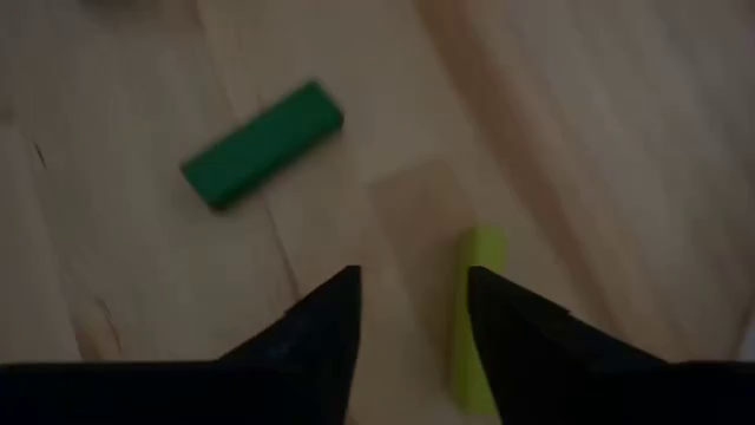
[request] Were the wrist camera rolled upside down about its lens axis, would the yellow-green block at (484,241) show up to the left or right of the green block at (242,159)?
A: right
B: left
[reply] B
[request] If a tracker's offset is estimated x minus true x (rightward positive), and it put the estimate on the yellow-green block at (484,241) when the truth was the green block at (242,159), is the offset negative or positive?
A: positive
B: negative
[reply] A
